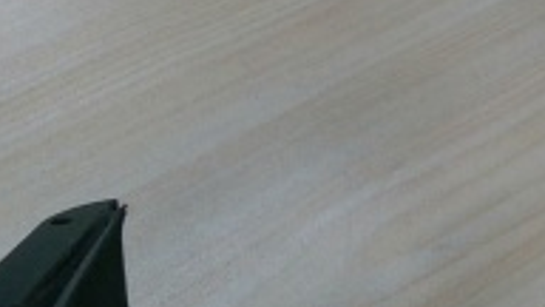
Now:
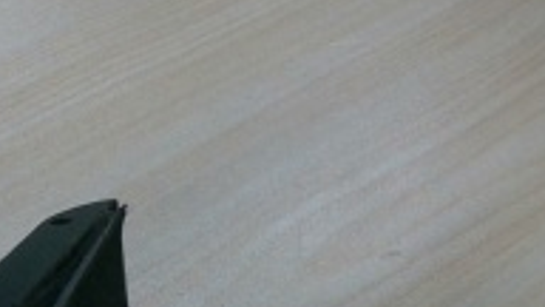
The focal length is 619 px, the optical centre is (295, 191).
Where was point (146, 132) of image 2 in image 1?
[193, 116]
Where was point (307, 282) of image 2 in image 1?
[357, 271]
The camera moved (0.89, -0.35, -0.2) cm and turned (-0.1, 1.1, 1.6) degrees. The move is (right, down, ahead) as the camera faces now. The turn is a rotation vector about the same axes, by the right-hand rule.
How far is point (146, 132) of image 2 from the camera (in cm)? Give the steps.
Match in image 1: (193, 116)
Lens distortion: small
Without the rotation = (193, 116) rotated by (0.1, -1.1, -1.6) degrees = (179, 118)
Shift in x = 179 - 146 = 33 px
Pixels from centre = 179 - 295 = -116 px
Depth = (focal length * move right - pixels from centre * move ahead) / shift = (619 * 0.89 - (-116) * (-0.2)) / 33 = (550.91 - 23.2) / 33 = 527.71 / 33 = 16.0 cm
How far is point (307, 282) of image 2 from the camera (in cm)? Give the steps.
Match in image 1: (357, 271)
Lens distortion: small
Without the rotation = (357, 271) rotated by (0.1, -1.1, -1.6) degrees = (347, 268)
Shift in x = 347 - 307 = 40 px
Pixels from centre = 347 - 295 = 52 px
Depth = (focal length * move right - pixels from centre * move ahead) / shift = (619 * 0.89 - 52 * (-0.2)) / 40 = (550.91 - (-10.4)) / 40 = 561.31 / 40 = 14.0 cm
